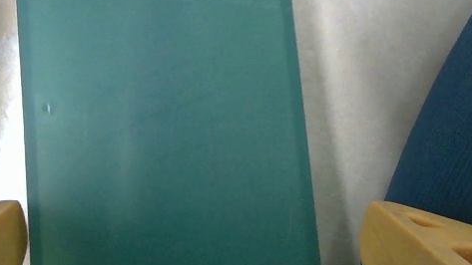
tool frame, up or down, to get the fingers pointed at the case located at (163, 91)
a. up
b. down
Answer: a
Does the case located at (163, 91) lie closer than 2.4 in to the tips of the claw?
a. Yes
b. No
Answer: a
